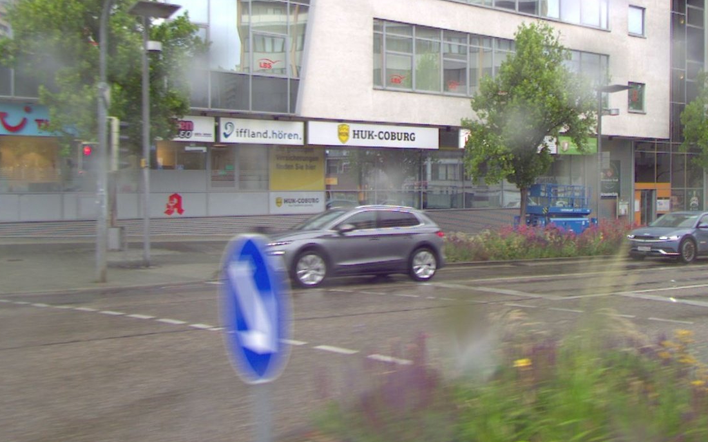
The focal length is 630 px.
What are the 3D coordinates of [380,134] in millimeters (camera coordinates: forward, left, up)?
(27801, -1181, 3697)

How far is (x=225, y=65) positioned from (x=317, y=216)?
22681 millimetres

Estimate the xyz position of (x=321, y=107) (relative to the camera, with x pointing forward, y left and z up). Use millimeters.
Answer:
(26116, 1339, 4555)

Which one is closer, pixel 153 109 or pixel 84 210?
pixel 153 109

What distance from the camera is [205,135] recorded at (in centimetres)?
2376

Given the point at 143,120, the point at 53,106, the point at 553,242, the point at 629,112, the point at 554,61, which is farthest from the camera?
the point at 629,112

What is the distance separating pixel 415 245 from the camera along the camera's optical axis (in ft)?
45.0

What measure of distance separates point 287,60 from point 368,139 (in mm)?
4975

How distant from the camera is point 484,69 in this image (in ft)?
102

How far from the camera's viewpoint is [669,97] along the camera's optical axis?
40.9m

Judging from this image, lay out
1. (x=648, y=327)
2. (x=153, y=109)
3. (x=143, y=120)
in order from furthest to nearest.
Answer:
(x=153, y=109) → (x=143, y=120) → (x=648, y=327)

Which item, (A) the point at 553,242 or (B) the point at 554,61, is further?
(B) the point at 554,61

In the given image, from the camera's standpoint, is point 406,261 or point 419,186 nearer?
point 406,261

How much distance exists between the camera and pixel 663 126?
125 feet

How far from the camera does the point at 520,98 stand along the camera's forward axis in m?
25.2

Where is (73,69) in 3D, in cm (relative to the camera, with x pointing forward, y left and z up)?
(1697, 753, 391)

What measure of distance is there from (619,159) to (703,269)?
24405 millimetres

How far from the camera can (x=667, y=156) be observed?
40.9 meters

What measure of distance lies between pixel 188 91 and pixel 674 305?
15655mm

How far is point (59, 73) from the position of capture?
1686 centimetres

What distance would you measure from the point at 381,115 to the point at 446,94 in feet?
12.2

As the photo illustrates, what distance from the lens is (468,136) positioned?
2802 centimetres

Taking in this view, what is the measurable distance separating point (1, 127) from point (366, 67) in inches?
555
